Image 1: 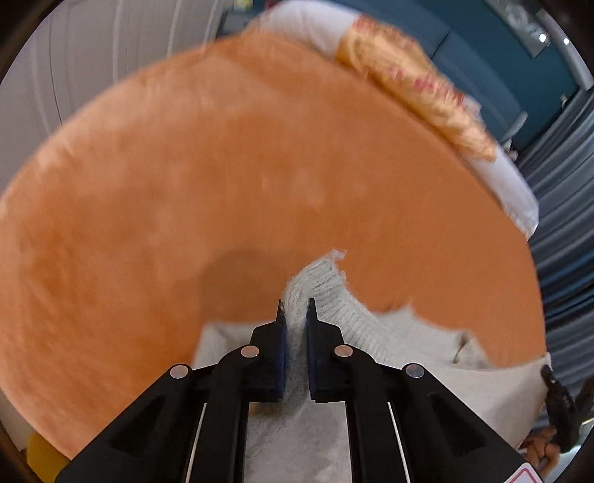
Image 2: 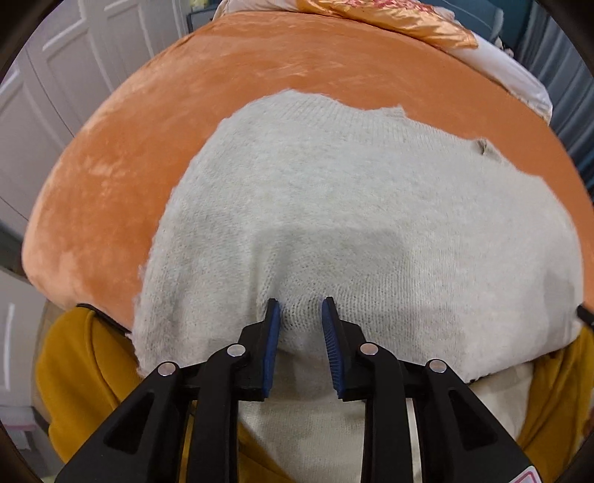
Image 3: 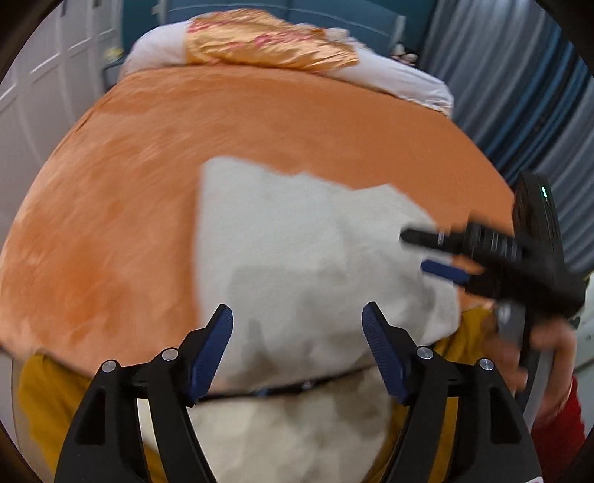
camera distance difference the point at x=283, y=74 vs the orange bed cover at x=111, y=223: 44.3 cm.
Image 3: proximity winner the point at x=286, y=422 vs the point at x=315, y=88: The point at x=286, y=422.
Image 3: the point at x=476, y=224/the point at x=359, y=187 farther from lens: The point at x=359, y=187.
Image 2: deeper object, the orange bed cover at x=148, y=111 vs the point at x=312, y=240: The orange bed cover at x=148, y=111.
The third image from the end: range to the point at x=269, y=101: 30.3 cm.
